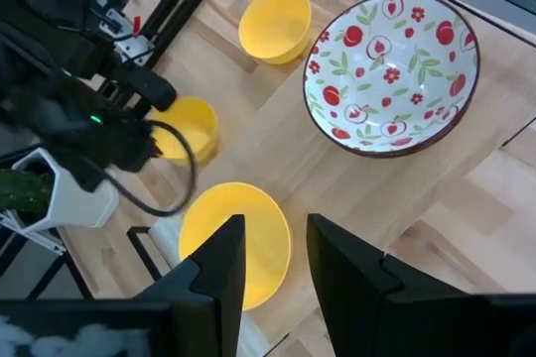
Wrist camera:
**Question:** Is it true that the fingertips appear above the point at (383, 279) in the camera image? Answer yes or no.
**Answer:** yes

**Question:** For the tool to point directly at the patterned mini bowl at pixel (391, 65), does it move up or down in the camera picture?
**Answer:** up

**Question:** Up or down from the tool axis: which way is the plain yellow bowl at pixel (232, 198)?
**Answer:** down

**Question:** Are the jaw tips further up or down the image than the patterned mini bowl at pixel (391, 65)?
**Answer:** down

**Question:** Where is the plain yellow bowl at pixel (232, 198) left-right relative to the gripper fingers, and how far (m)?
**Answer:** left by 0.031

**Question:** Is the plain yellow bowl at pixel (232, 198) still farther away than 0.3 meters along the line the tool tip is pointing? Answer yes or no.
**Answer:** no

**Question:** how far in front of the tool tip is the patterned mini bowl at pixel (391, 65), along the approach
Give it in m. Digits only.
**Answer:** 0.193

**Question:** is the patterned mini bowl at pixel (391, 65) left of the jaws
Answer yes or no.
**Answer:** no

